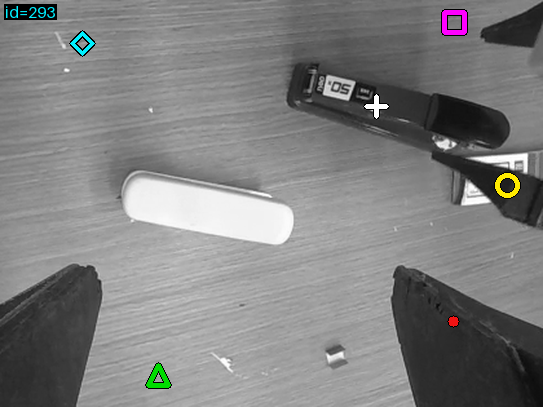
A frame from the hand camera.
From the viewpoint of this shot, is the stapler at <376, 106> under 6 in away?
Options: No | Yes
No

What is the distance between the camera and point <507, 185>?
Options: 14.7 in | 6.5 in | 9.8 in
9.8 in

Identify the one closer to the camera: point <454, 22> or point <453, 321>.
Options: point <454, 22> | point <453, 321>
point <453, 321>

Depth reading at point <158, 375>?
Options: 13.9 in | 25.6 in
13.9 in

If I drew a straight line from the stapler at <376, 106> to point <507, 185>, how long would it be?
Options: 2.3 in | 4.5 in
4.5 in

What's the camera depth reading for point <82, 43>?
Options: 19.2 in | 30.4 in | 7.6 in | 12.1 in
12.1 in

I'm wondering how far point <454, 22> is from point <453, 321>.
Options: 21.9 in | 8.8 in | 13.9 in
13.9 in

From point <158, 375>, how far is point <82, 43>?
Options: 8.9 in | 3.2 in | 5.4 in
8.9 in

